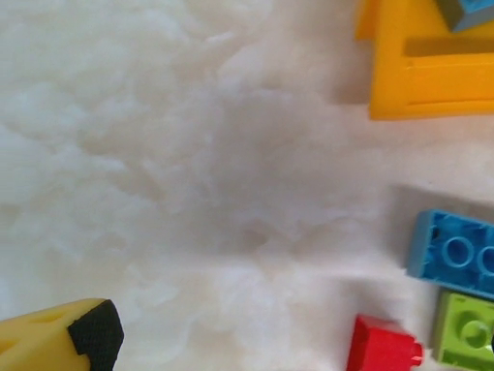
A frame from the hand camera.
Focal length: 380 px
> Moving the red brick at (386, 367) only sideways to close the gap with the lime brick at (469, 333), does it go left or right?
right
> Counting the red brick at (386, 367) and the lime brick at (469, 333), how many lie further right in the image than the lime brick at (469, 333): none or one?
none
> If the image were mistakenly rotated 180 degrees, which side of centre would the long blue brick at (488, 261) land on, left or right?
left
